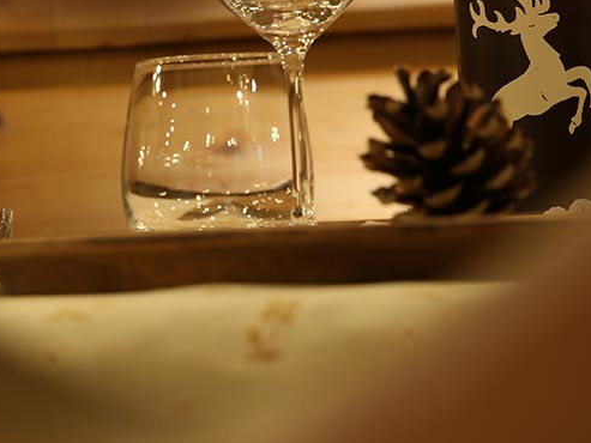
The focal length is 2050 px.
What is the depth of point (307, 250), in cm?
70.6
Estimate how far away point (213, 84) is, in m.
0.946
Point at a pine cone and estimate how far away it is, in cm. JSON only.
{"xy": [448, 147], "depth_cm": 88.4}
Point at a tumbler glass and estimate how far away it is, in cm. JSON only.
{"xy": [210, 144], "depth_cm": 92.7}
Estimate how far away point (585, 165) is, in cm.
90.7
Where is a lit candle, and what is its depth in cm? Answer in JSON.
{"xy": [562, 8], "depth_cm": 90.5}
